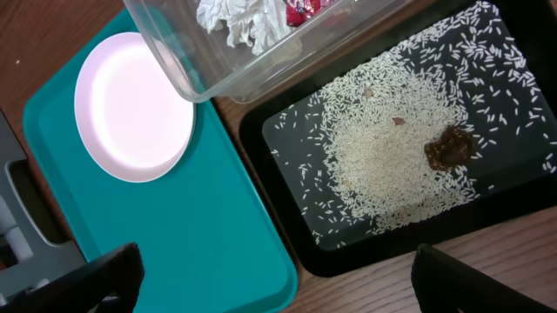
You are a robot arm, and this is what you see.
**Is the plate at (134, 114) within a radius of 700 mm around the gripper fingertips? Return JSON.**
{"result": true}

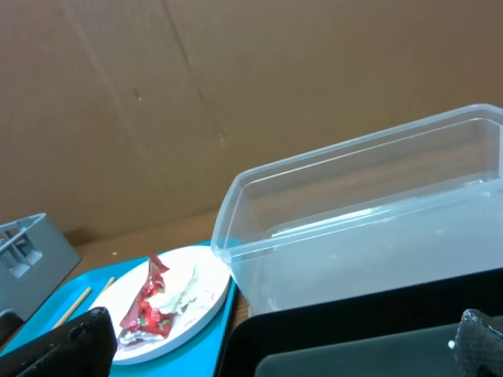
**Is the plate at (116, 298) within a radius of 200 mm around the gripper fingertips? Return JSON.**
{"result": false}

